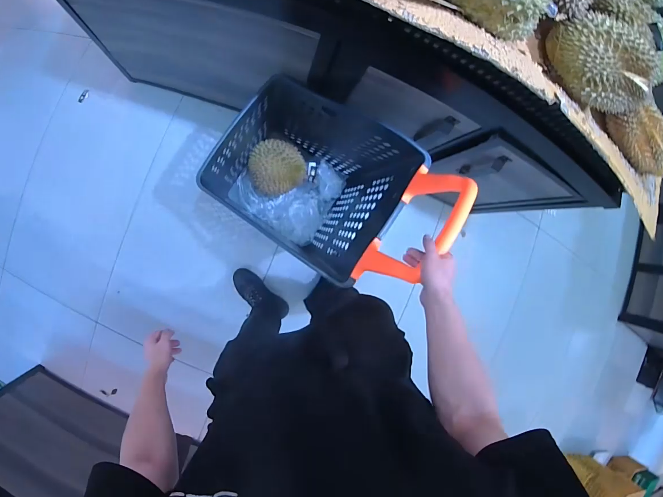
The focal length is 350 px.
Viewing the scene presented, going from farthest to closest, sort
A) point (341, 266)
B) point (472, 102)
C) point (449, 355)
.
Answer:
point (341, 266) → point (472, 102) → point (449, 355)

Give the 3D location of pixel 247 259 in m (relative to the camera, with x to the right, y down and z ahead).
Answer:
(-0.314, 0.042, 1.290)

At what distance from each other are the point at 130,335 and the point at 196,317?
0.29 metres

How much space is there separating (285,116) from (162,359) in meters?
0.85

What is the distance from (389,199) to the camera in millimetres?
843

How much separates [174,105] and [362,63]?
2.863 ft

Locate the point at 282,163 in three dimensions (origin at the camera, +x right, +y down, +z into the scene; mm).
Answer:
(-150, -269, 1075)

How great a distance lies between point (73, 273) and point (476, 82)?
1.50 metres

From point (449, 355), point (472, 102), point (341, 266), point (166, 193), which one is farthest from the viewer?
point (166, 193)

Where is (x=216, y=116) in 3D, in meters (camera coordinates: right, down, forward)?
(-0.434, -0.518, 1.246)

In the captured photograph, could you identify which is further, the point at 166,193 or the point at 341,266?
the point at 166,193

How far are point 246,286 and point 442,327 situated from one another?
904 mm

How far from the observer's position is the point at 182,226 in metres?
1.25

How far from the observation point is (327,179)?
118.7cm

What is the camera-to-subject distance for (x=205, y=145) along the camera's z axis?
1.27 metres

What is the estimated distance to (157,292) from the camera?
1.24 m

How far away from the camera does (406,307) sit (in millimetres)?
790

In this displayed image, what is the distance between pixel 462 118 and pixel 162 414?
83.1 centimetres

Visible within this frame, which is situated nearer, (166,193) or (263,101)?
(263,101)

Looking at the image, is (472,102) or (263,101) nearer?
(472,102)

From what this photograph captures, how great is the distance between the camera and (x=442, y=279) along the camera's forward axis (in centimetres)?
53.5

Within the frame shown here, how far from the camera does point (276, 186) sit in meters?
1.11

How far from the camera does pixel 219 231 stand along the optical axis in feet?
4.18
